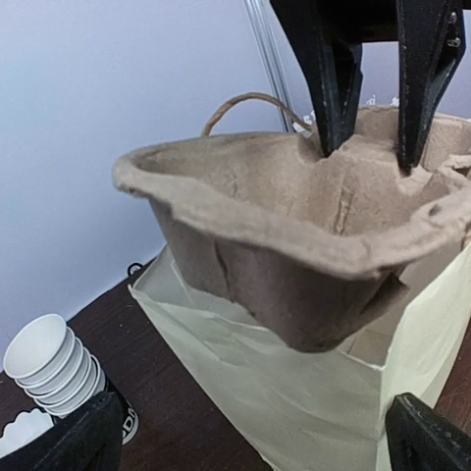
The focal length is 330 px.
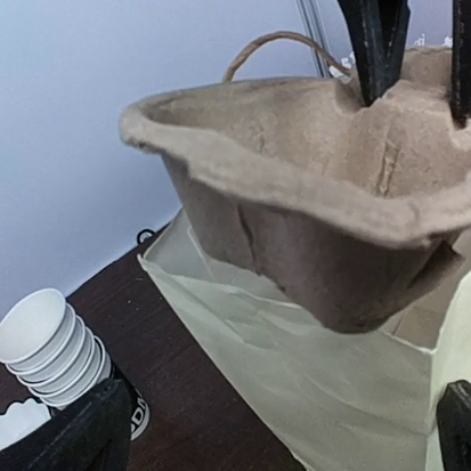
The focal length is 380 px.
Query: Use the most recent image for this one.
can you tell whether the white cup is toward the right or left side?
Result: left
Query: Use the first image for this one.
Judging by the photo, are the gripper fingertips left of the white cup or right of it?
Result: right
